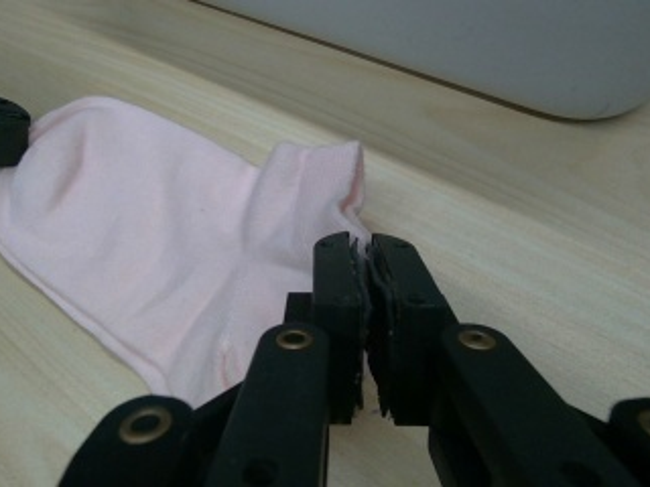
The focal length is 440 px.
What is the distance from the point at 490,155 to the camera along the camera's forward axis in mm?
165

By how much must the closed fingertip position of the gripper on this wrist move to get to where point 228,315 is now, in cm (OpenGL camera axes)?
(-3.8, -1.6, -2.4)

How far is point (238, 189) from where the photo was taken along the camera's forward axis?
16.9 centimetres

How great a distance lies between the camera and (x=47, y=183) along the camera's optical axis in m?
0.181

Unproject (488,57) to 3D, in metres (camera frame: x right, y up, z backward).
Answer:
(0.058, 0.067, -0.157)

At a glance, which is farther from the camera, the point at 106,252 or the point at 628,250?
the point at 106,252

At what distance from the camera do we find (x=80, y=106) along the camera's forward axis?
196 mm

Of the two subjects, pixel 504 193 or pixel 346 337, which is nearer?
pixel 346 337

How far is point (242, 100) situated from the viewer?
199 millimetres

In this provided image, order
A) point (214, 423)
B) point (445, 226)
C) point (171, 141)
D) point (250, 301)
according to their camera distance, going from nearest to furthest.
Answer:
point (214, 423) < point (250, 301) < point (445, 226) < point (171, 141)

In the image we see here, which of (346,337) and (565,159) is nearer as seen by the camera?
(346,337)

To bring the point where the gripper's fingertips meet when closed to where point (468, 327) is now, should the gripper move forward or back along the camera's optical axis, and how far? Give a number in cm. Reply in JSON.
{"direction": "back", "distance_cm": 4.0}

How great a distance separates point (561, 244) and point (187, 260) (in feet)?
0.424

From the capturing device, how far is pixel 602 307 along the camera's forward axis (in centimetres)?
13.4

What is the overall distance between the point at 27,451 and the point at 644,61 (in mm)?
231

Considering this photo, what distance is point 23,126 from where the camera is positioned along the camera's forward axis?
0.188 metres

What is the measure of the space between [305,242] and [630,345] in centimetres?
9.9

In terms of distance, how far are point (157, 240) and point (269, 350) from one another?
0.115 meters

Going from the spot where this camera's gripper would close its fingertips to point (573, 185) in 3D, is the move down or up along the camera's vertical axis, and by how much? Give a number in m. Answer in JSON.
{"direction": "up", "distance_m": 0.027}

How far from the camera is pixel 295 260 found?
12.9cm

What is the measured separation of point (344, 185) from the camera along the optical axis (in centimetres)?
12.5

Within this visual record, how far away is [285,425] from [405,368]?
2.8 cm

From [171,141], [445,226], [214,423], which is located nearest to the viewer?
[214,423]

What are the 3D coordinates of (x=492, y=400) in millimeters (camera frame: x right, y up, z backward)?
(22, -20, -57)

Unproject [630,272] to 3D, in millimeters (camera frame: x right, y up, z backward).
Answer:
(95, -9, -138)

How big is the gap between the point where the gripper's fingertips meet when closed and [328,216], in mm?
20
